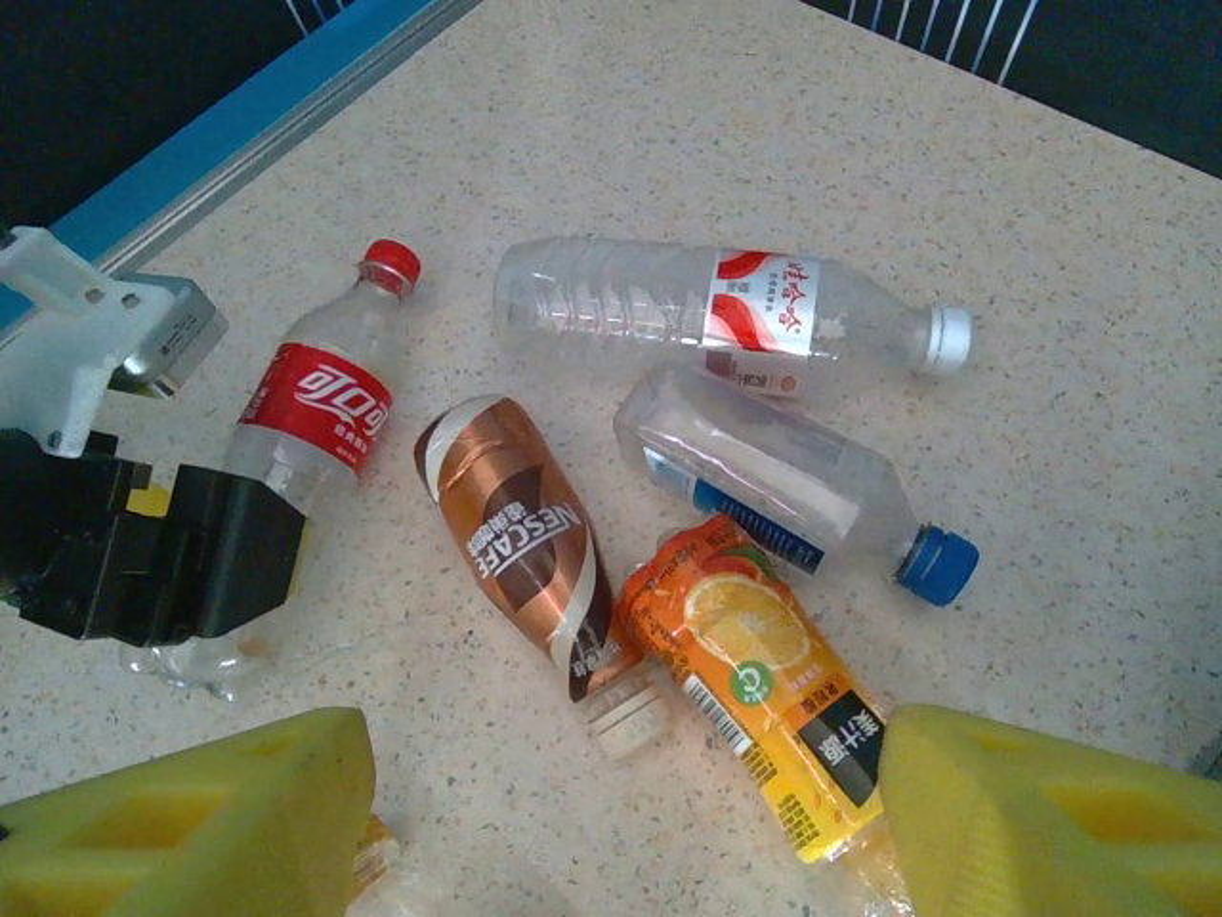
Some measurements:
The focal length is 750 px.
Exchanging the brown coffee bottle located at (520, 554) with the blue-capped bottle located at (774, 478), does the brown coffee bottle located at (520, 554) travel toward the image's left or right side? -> right
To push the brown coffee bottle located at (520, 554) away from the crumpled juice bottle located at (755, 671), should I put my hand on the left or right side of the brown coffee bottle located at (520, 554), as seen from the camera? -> right
